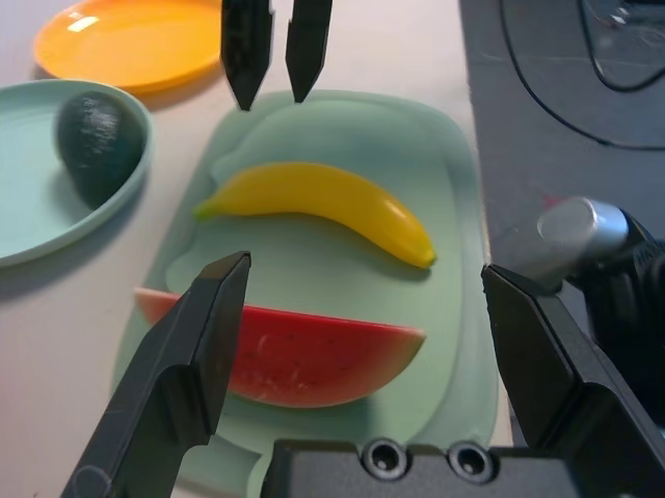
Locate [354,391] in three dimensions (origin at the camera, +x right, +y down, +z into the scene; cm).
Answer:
(1.0, 6.2, 18.0)

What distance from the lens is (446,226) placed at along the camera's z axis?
28.7 cm

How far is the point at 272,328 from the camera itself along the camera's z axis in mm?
165

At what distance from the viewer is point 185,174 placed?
1.065ft

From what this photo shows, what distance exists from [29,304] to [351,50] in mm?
371

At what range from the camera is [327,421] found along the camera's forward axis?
212 mm

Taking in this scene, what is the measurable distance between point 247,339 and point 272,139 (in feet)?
0.734

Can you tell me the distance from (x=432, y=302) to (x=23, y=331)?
0.812 feet

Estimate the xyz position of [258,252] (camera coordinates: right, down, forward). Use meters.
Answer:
(-0.050, 0.001, 0.280)

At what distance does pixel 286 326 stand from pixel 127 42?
1.404 ft

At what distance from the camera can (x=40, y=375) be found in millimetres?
229

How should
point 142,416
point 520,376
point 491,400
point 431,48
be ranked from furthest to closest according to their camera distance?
point 431,48, point 491,400, point 520,376, point 142,416

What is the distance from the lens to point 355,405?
0.217m

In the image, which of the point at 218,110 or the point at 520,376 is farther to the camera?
the point at 218,110

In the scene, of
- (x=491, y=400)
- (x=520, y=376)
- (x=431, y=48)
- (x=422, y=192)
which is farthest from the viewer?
(x=431, y=48)

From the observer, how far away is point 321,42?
26.5 centimetres

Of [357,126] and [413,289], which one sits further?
[357,126]

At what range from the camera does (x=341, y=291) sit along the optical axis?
26.0cm

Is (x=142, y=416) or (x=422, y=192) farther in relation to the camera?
(x=422, y=192)

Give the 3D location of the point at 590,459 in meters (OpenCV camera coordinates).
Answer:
(0.051, 0.041, 0.080)

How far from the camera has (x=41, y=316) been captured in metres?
0.251

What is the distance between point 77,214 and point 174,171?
0.248 ft

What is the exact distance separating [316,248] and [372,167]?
92 mm
